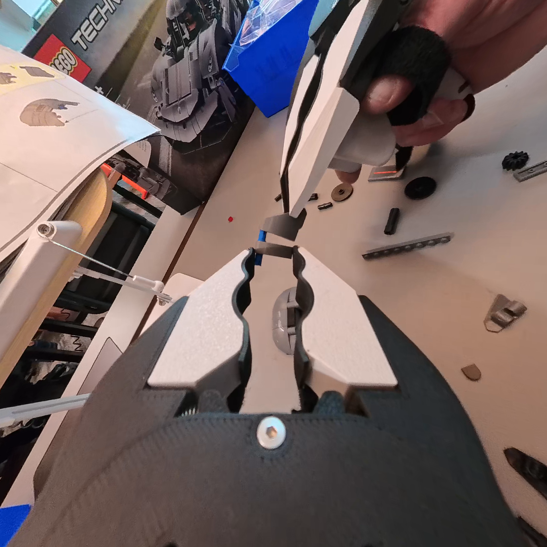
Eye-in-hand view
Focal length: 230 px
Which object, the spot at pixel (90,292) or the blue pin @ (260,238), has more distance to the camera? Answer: The spot at pixel (90,292)
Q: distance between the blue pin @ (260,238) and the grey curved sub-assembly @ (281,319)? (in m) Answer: 0.102 meters
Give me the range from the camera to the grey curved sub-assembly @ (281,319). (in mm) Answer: 221 millimeters
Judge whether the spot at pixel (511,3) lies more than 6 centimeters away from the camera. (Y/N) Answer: Y
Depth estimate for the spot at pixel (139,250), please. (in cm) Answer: 118.6 centimeters
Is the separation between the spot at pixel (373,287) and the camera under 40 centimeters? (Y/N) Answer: Y
